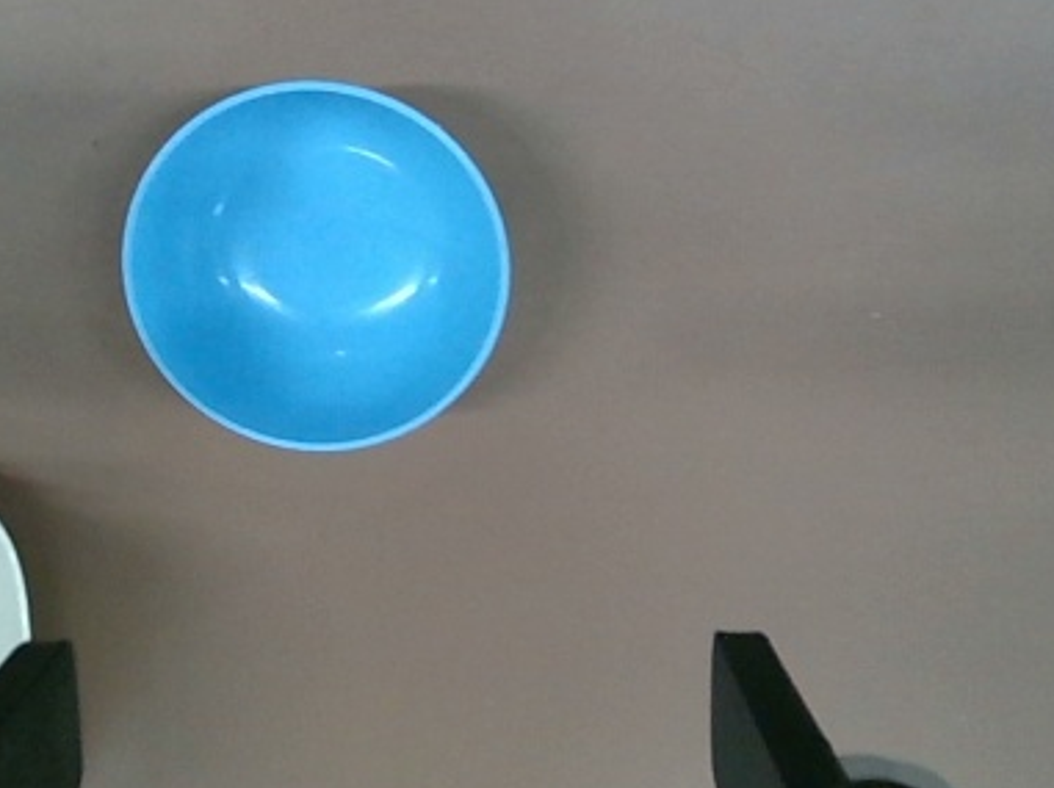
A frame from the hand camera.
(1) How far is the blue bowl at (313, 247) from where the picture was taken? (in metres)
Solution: around 0.420 m
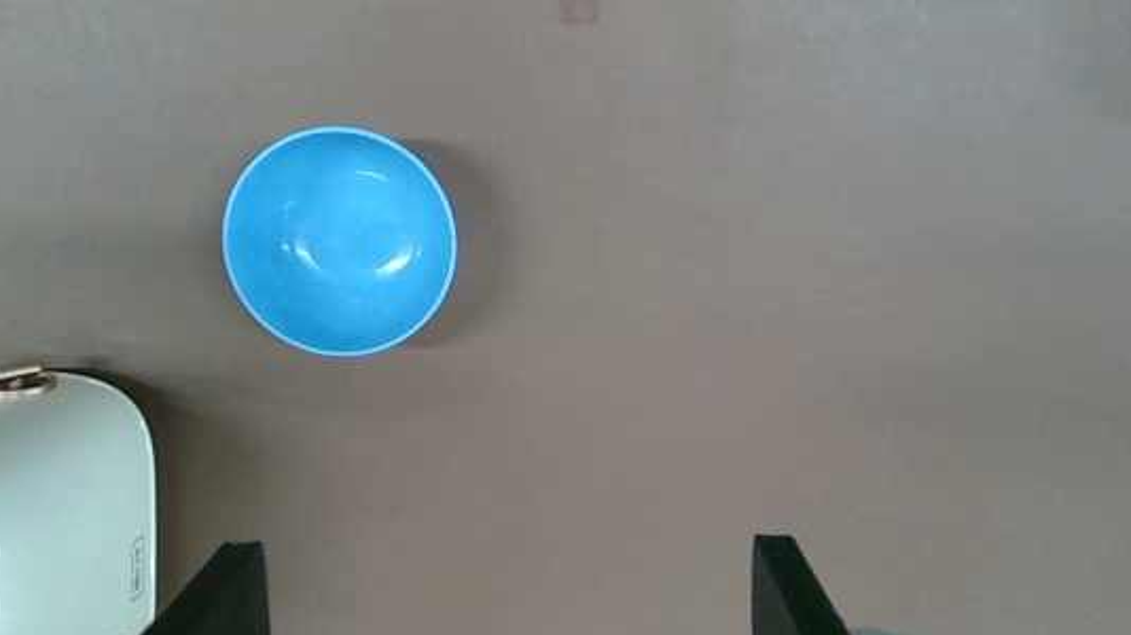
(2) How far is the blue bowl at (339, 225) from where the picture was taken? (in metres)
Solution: around 0.519 m
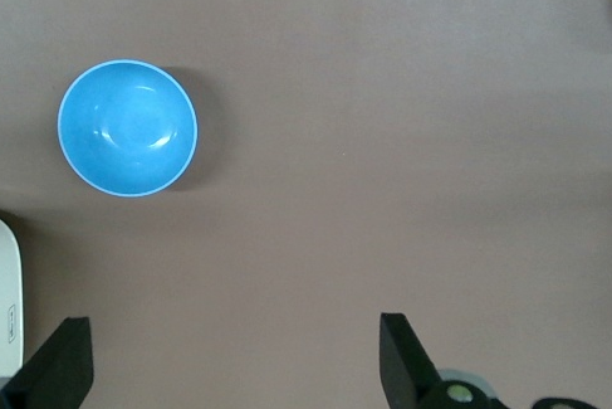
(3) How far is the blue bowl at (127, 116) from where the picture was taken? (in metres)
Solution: around 0.516 m
